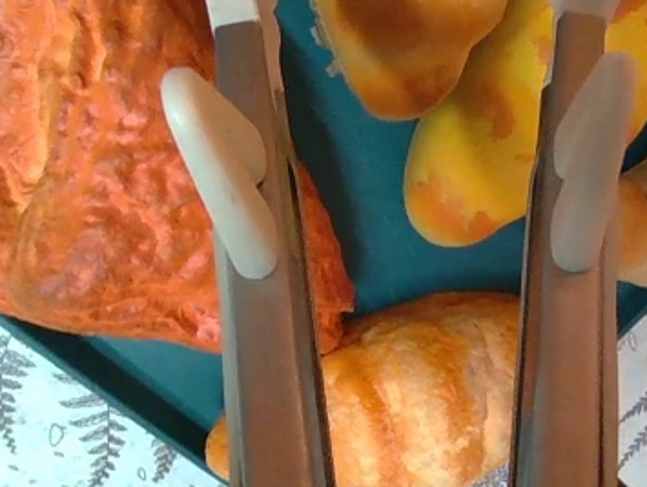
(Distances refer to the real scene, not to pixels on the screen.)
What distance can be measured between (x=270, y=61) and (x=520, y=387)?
0.053m

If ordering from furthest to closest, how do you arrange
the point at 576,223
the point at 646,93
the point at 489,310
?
the point at 489,310 > the point at 646,93 > the point at 576,223

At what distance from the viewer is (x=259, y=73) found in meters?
0.094

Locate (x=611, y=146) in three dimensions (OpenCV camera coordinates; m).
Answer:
(0.032, -0.011, 0.076)

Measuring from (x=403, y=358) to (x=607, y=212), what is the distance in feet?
0.467

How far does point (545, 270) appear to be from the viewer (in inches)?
3.06

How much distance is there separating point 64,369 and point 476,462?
0.126 m

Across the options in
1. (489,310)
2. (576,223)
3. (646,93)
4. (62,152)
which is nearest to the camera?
(576,223)

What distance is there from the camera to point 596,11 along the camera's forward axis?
0.096 m

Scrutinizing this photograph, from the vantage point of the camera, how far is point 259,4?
3.93 inches

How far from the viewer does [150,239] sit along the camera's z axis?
0.169 m

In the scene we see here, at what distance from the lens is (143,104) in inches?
6.39

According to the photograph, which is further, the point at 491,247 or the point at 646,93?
the point at 491,247

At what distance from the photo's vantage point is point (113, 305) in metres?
0.176

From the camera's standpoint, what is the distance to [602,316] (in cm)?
7.6

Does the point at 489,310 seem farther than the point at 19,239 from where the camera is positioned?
Yes

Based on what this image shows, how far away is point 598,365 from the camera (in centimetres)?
7.3

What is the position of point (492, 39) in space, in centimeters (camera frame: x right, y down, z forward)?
(4.8, -5.7, 19.8)

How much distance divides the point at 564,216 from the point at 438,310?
0.156 metres

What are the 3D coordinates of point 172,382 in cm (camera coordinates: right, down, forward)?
(-4.8, 4.4, 23.2)

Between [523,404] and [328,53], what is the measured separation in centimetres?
15.9

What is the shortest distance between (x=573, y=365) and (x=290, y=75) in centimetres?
15.6
